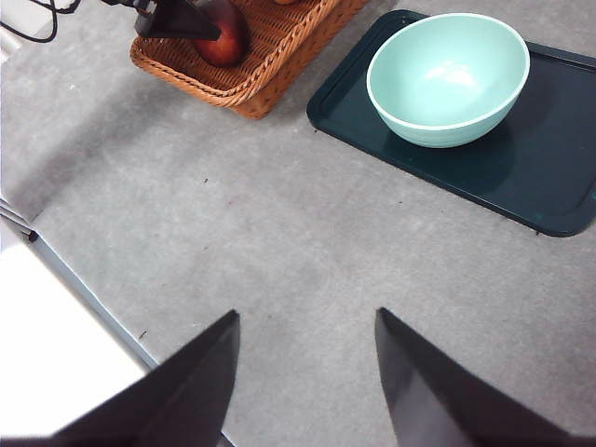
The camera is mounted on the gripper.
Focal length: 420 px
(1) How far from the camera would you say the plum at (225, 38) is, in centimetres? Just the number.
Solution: 44.6
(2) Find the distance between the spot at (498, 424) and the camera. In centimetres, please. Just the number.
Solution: 6.8
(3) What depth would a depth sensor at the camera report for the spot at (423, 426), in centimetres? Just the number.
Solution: 8.5
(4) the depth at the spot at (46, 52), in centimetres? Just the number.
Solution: 64.3
